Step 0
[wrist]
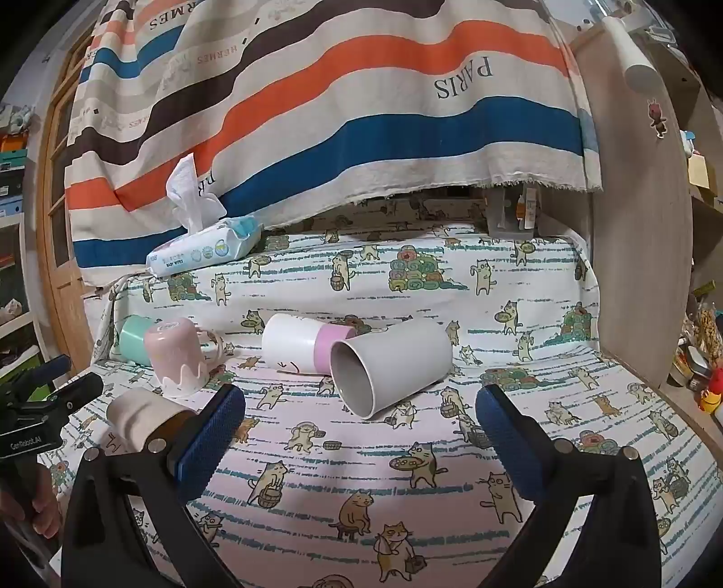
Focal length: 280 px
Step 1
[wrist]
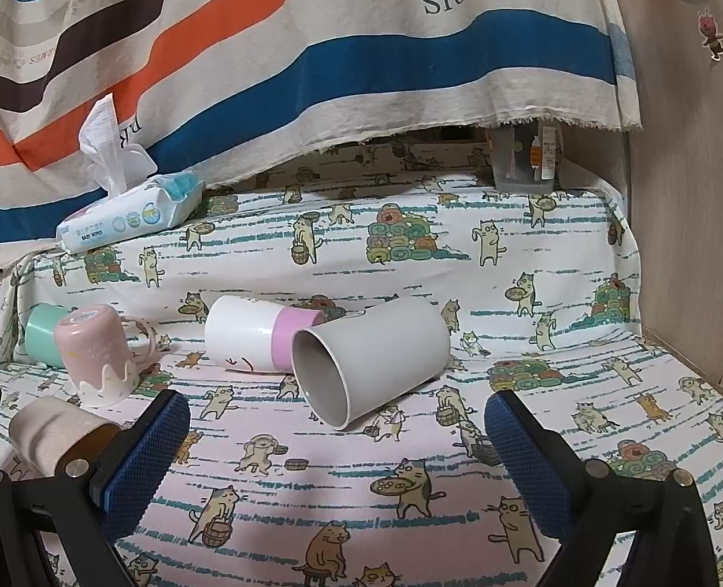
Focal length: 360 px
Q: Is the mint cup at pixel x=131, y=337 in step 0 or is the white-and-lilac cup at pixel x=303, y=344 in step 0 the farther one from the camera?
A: The mint cup.
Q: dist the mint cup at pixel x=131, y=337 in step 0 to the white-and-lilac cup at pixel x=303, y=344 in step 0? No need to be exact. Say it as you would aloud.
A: Thirty-six centimetres.
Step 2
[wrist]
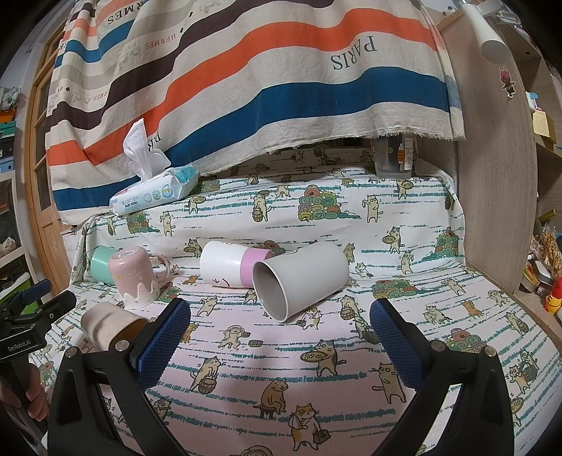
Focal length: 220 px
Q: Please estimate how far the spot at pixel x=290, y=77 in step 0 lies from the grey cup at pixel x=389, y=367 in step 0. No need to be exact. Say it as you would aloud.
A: Forty-five centimetres.
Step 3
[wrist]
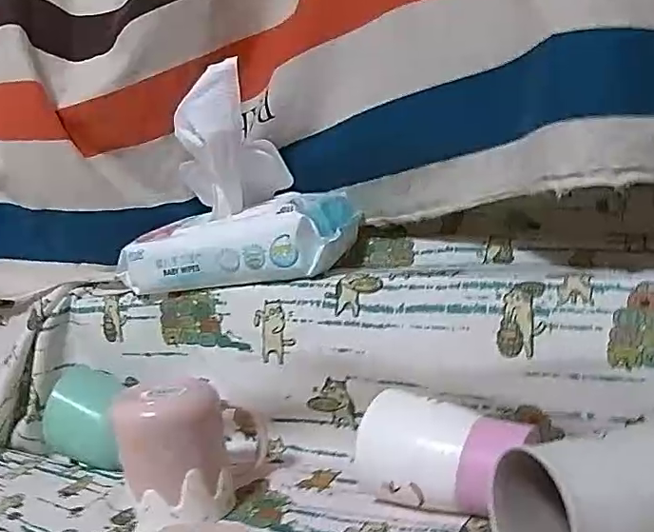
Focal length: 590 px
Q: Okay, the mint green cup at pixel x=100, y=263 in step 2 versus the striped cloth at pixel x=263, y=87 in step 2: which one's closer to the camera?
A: The striped cloth.
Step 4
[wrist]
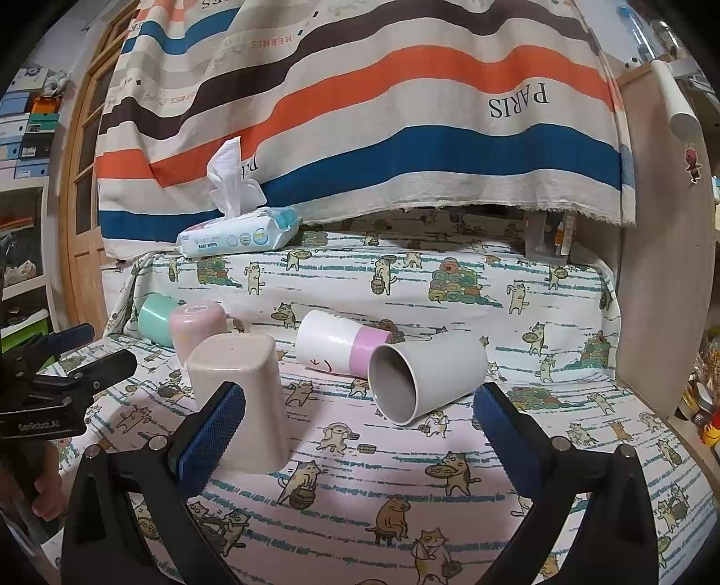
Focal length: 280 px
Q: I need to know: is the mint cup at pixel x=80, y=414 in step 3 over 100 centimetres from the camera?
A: No.
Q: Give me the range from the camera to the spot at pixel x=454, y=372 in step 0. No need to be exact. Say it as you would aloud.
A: Thirty-three centimetres.
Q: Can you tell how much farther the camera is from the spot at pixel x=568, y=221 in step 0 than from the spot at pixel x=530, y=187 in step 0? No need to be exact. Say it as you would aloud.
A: Five centimetres.
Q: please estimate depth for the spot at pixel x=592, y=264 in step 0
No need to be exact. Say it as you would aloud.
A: Thirty-three centimetres.
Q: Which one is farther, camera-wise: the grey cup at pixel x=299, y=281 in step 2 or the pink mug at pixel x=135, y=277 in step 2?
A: The pink mug.
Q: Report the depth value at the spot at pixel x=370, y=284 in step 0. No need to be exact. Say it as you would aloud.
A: Thirty-eight centimetres.
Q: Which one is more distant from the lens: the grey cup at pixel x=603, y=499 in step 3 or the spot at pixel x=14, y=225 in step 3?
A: The spot at pixel x=14, y=225 in step 3.
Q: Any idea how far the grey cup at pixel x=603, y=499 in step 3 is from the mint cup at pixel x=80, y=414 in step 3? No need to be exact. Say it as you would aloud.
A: Forty-six centimetres.
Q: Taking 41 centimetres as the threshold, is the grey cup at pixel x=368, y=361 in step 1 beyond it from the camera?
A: No.
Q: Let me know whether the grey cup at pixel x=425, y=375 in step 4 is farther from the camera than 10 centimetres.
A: Yes.
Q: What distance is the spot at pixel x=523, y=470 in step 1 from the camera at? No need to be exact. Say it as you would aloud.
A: Eight centimetres.
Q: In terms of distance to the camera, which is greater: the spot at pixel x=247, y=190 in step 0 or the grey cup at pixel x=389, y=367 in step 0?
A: The spot at pixel x=247, y=190 in step 0.
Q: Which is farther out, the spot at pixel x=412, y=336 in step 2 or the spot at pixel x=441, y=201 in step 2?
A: The spot at pixel x=441, y=201 in step 2.
